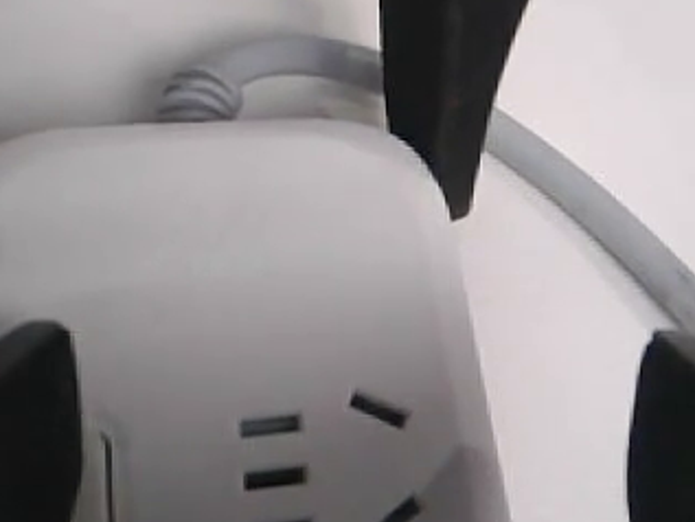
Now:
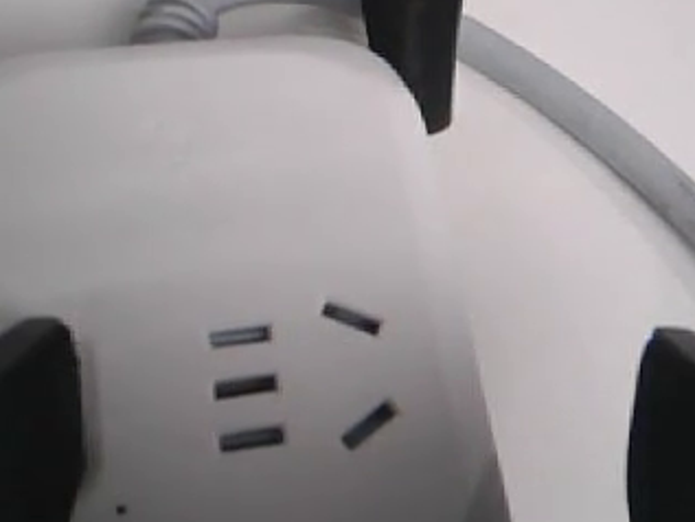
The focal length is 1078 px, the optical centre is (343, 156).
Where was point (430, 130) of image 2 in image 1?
[453, 217]
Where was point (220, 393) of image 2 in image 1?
[249, 484]
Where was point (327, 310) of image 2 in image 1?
[355, 401]
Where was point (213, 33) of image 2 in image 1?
[240, 110]
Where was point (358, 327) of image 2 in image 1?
[385, 420]
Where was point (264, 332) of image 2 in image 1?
[293, 421]
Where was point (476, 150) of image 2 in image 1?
[494, 237]
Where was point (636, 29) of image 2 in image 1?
[642, 120]
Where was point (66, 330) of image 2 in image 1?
on the gripper
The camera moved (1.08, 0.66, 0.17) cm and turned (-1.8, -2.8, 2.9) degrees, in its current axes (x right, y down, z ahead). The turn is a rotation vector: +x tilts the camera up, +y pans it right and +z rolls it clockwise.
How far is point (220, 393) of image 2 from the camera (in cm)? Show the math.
Same point in image 1: (249, 484)
Lens distortion: small
Corrected for the turn = (249, 484) rotated by (1.8, 2.8, -2.9) degrees = (318, 449)
Disparity in x = 318 - 220 = 98 px
Pixels from centre = 318 - 343 = -25 px
Depth = (focal length · move right - pixels from centre · move ahead) / disparity = (1078 · 1.08 - (-25) · 0.17) / 98 = (1164.24 - (-4.25)) / 98 = 1168.49 / 98 = 11.9 cm
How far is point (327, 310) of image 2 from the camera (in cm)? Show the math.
Same point in image 1: (355, 401)
Lens distortion: small
Corrected for the turn = (355, 401) rotated by (1.8, 2.8, -2.9) degrees = (419, 364)
Disparity in x = 419 - 327 = 92 px
Pixels from centre = 419 - 343 = 76 px
Depth = (focal length · move right - pixels from centre · move ahead) / disparity = (1078 · 1.08 - 76 · 0.17) / 92 = (1164.24 - 12.92) / 92 = 1151.32 / 92 = 12.5 cm
